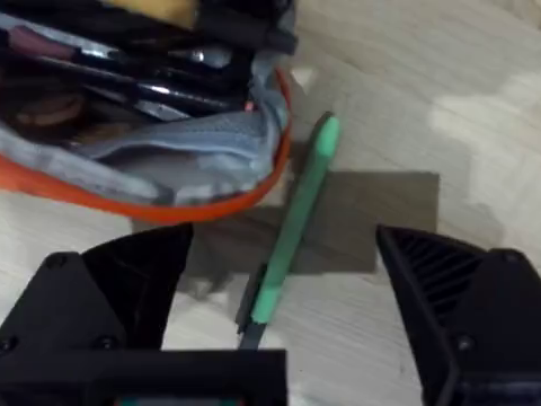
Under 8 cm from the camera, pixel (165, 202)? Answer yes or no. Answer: no
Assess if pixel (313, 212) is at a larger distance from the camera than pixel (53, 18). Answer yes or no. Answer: yes
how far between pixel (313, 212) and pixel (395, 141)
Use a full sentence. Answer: The distance separating pixel (313, 212) and pixel (395, 141) is roughly 5.2 cm.
